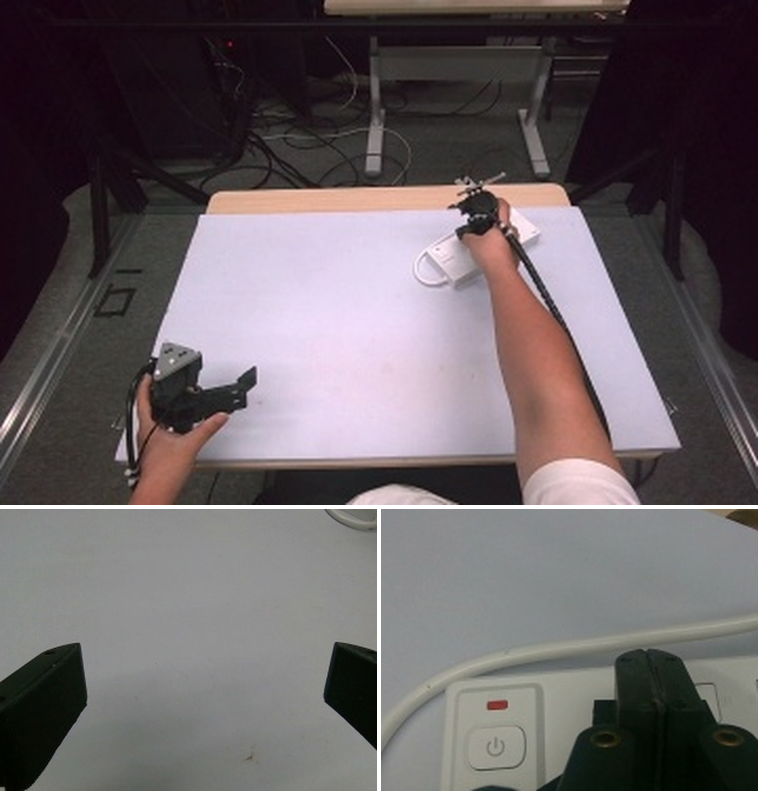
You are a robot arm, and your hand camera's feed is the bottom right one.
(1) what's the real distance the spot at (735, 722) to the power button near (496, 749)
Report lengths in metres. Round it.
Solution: 0.08 metres
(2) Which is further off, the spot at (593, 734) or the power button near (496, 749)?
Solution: the power button near (496, 749)
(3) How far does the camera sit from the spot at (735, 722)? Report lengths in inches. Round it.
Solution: 4 inches
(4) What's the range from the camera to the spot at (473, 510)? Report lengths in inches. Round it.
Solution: 8 inches
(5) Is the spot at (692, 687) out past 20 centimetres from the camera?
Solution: no
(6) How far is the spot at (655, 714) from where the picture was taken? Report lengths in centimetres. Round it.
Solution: 7 centimetres
